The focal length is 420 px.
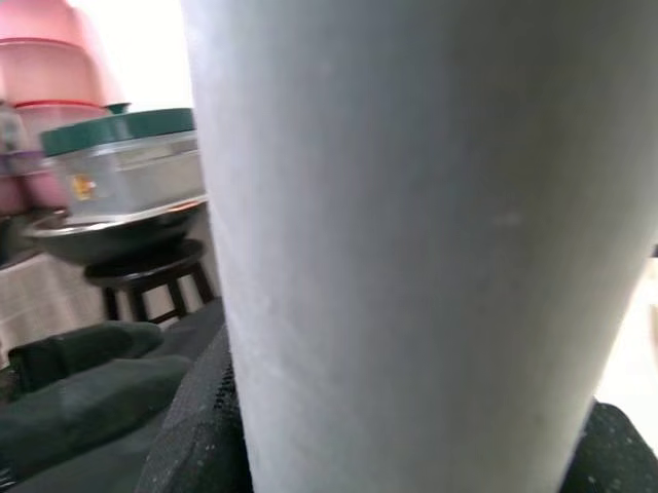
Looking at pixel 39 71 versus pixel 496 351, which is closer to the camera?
pixel 496 351

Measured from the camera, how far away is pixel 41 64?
834 millimetres

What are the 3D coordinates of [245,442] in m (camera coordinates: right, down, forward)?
(-0.014, 0.033, 0.067)

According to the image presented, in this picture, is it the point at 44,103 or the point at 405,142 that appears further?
the point at 44,103

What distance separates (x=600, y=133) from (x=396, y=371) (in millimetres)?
38

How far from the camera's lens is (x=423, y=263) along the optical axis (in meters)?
0.050

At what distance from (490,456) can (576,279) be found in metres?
0.029

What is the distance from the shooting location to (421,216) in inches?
1.91

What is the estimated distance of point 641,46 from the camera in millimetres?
44

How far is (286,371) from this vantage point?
0.060 meters

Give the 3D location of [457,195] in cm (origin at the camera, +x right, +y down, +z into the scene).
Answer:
(1.5, -0.5, 4.7)

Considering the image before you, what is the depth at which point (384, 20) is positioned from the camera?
0.141 ft

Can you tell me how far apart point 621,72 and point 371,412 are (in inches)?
2.02

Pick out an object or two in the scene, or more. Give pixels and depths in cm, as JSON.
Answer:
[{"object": "close leg", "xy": [411, 247], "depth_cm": 5.0}]

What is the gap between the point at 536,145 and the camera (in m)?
0.046

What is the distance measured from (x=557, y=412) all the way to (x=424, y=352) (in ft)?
0.081

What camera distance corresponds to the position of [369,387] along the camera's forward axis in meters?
0.057

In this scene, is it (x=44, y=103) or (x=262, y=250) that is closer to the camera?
(x=262, y=250)
